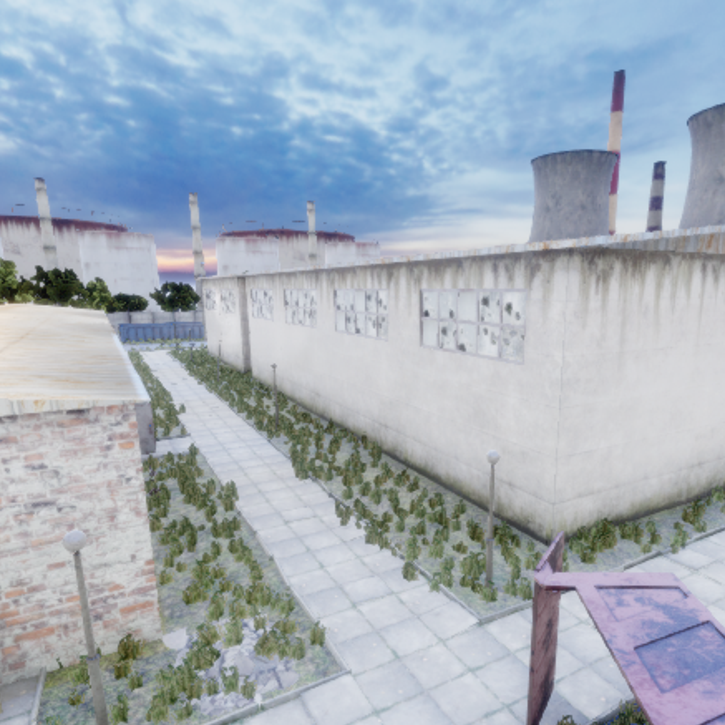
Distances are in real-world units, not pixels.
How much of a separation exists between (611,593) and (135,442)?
8.56m

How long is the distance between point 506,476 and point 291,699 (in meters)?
8.89

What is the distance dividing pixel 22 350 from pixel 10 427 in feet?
24.5

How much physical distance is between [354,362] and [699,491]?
1492 cm

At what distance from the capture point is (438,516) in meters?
15.5

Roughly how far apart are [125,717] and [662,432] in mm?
15212

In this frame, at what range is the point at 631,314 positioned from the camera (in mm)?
14102

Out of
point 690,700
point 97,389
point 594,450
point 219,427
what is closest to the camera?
point 690,700

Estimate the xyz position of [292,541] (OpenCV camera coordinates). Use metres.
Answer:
(-1.94, 5.14, 14.93)

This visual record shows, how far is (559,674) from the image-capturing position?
912cm

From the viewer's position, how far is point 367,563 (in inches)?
533

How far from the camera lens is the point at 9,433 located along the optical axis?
9.48 meters

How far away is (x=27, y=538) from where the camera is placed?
9.73m

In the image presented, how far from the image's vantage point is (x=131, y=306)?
8179 cm

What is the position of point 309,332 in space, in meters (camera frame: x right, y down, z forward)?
(-2.82, -1.53, 30.09)

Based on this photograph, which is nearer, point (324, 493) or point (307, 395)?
point (324, 493)

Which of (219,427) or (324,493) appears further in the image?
(219,427)

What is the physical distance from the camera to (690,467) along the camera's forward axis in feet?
53.4

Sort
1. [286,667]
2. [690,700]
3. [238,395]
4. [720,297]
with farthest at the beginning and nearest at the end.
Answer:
[238,395] → [720,297] → [286,667] → [690,700]

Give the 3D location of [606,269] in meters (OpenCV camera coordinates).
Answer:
(6.34, -2.36, 13.47)

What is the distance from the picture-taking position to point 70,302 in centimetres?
7930

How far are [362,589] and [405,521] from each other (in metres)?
3.97

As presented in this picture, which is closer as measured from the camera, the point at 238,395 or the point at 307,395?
the point at 307,395
